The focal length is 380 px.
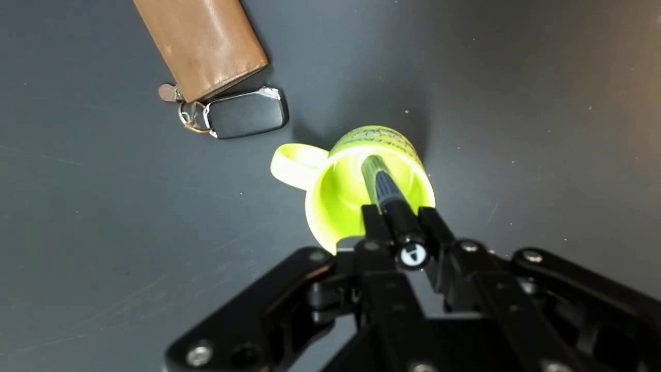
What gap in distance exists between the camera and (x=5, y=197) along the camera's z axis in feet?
1.320

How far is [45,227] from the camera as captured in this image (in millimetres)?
408

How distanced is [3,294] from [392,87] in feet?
1.641

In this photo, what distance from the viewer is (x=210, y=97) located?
335mm

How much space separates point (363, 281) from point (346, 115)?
244mm

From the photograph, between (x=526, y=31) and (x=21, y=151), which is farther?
(x=21, y=151)

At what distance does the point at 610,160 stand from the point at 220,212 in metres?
0.351

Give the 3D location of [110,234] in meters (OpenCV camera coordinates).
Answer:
(-0.235, 0.049, 0.400)

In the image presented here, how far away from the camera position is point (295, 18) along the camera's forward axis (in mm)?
311

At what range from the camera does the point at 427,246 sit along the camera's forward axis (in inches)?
5.89

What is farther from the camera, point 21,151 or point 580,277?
point 21,151

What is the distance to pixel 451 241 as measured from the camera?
135mm

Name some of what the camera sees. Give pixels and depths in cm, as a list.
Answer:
- brown wallet (207,49): 30.3 cm
- black key fob (248,115): 32.9 cm

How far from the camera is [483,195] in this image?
338 millimetres

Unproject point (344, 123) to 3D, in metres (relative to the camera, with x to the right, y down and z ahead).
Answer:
(0.010, -0.057, 0.333)

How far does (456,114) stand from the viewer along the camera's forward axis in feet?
1.047

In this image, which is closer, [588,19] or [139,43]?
[588,19]
